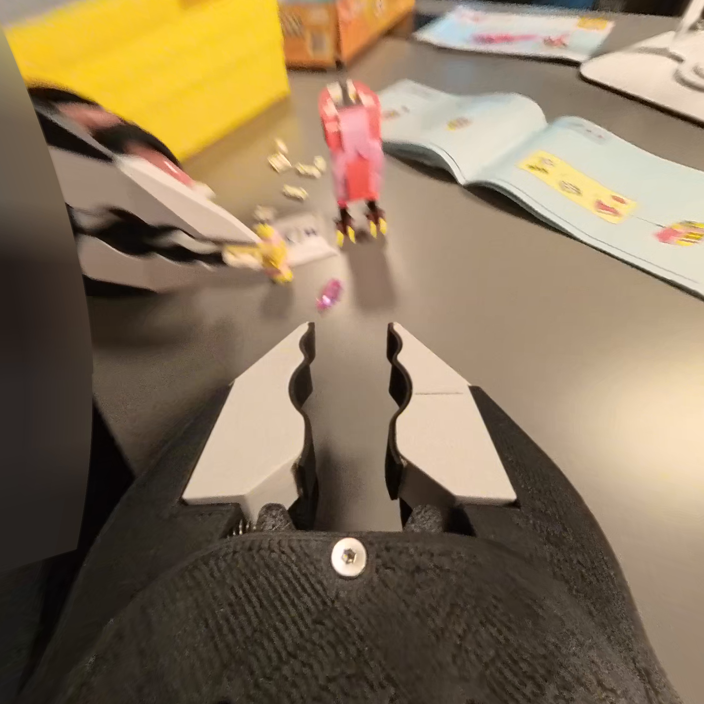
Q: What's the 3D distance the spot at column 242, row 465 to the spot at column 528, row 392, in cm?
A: roughly 15.8 cm
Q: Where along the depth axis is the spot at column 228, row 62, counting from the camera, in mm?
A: About 328 mm from the camera.
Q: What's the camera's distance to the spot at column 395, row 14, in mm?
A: Close to 488 mm.
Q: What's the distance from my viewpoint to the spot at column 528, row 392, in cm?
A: Roughly 16.6 cm from the viewpoint.
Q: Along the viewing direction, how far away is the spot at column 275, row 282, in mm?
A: I'd estimate 231 mm.
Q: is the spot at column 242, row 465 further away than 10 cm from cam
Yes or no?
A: No.
